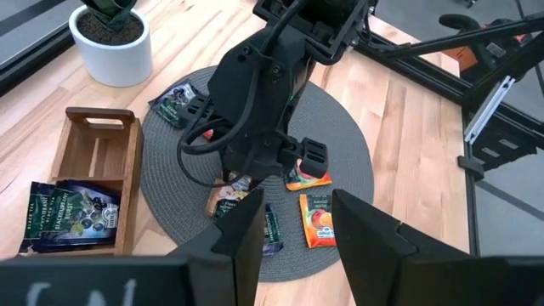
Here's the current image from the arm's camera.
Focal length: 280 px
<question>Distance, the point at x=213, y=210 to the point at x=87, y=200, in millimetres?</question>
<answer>Approx. 138 mm.</answer>
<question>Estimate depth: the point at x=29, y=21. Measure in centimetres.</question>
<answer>Approx. 140.6 cm.</answer>
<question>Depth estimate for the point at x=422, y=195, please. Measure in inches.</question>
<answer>Approx. 19.0 in.</answer>
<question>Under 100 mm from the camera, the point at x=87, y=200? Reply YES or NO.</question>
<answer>NO.</answer>
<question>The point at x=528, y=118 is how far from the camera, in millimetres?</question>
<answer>Approx. 672 mm.</answer>
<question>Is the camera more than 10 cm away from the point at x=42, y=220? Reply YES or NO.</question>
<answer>YES.</answer>
